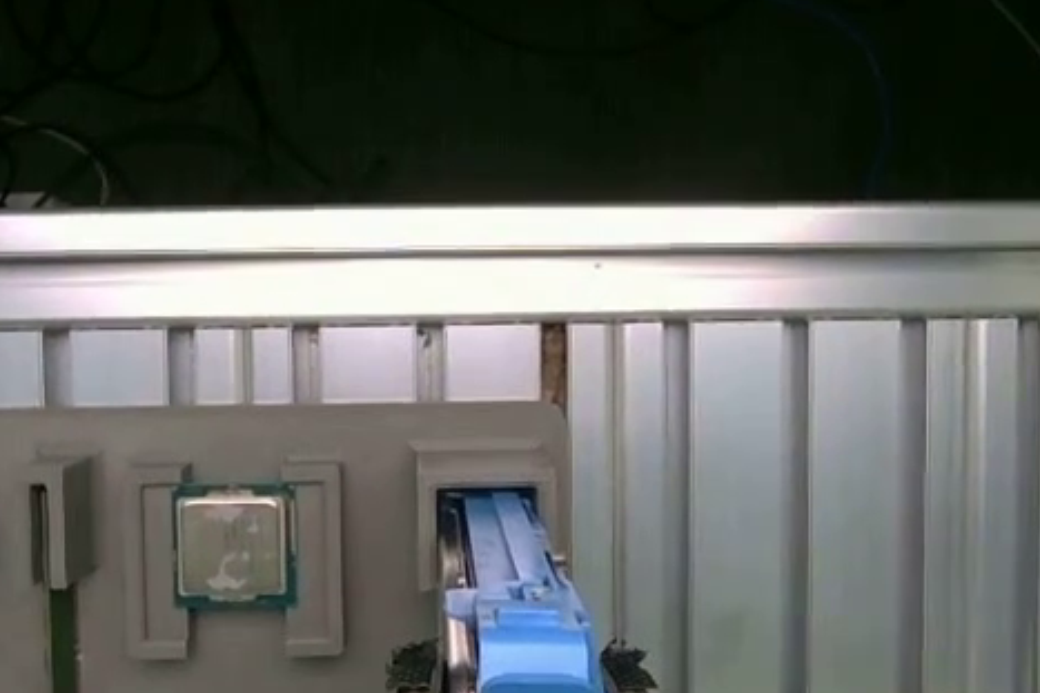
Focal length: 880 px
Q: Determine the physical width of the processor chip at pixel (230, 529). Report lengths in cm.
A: 3.4 cm.
